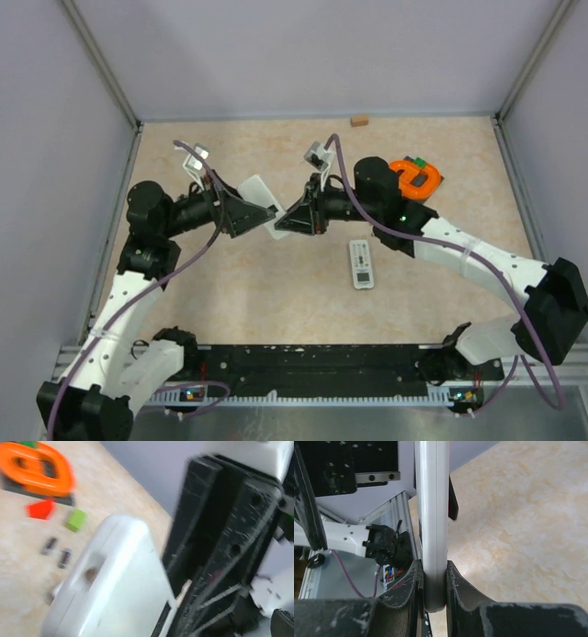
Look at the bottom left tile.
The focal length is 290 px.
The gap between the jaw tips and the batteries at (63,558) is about 42.0 cm.
